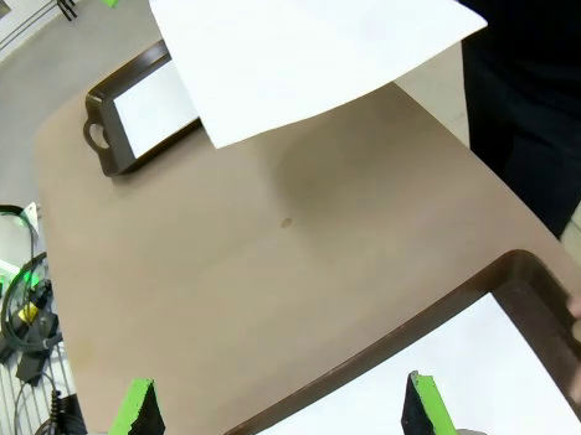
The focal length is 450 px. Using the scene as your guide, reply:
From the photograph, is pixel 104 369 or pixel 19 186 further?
pixel 19 186

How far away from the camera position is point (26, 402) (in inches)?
27.38

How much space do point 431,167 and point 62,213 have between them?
0.59m

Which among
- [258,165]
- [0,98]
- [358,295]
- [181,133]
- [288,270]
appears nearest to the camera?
[358,295]

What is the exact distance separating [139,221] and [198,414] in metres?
0.30

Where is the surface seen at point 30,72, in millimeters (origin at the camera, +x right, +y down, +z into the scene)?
(-2247, -1313, 3328)

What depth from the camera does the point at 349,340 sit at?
0.46 metres

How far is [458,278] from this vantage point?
45.2cm

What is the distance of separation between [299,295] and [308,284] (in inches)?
0.64

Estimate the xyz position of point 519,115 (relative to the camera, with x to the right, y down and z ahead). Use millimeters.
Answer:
(362, -167, 639)

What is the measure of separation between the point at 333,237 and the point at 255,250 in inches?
3.86

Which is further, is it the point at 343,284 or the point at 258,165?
the point at 258,165

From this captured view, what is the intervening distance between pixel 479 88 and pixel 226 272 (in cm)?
52.6

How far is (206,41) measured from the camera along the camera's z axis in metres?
0.42

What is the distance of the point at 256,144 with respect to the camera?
2.094ft

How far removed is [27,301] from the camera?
2.624 ft

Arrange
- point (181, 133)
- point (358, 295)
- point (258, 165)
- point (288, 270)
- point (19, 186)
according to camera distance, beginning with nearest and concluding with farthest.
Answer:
1. point (358, 295)
2. point (288, 270)
3. point (258, 165)
4. point (181, 133)
5. point (19, 186)

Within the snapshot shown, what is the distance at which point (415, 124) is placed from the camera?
22.53 inches

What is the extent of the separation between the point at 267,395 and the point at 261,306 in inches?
4.10

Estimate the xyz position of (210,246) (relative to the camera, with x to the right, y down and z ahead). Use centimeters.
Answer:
(-10.3, 3.6, 57.1)

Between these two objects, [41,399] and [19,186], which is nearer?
[41,399]

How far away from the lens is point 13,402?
0.72 m

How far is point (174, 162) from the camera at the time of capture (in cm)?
67.3
